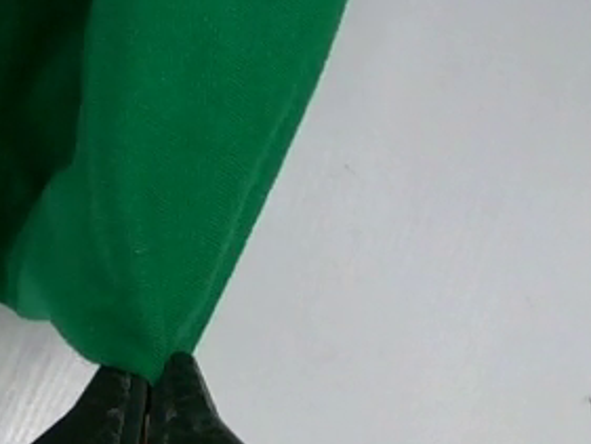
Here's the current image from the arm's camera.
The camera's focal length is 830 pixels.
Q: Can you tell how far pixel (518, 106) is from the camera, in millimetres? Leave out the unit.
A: 357
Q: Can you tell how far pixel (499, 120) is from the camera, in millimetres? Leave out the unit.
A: 351
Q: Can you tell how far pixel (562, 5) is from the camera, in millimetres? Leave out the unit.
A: 369
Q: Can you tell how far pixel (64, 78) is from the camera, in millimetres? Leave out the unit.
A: 215
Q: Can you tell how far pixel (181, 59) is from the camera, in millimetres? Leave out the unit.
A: 152
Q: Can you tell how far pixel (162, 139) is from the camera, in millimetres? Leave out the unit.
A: 148
